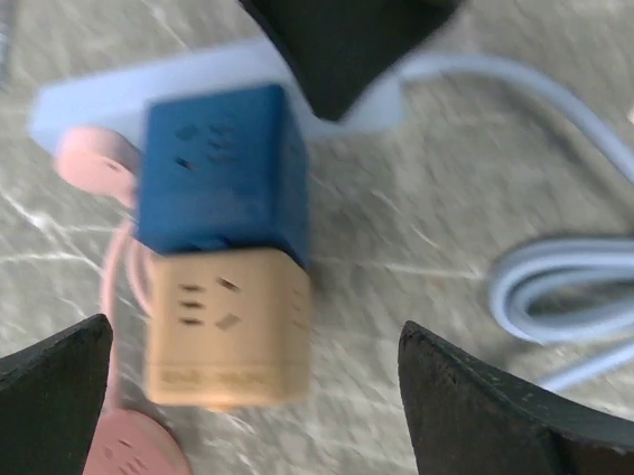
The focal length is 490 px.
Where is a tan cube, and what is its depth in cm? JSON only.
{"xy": [231, 324], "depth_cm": 17.5}
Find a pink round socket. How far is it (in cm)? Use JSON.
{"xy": [95, 159], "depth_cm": 22.1}
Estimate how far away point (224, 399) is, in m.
0.17
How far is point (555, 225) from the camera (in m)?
0.22
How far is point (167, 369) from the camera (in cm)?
17.8
